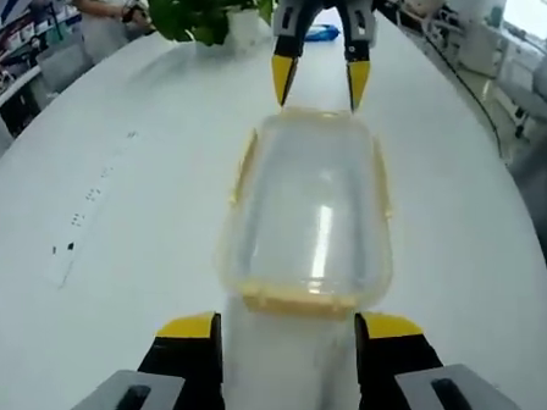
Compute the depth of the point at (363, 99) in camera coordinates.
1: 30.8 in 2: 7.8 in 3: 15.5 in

3

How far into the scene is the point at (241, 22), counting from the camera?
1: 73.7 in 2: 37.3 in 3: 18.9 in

3

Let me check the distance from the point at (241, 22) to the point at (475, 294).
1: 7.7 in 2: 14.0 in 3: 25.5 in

3

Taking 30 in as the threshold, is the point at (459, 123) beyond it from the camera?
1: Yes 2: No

2

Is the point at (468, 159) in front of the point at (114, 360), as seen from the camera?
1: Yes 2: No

2

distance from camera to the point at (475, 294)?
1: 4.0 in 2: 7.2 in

2

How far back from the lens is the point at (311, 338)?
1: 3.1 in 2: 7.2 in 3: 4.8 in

2

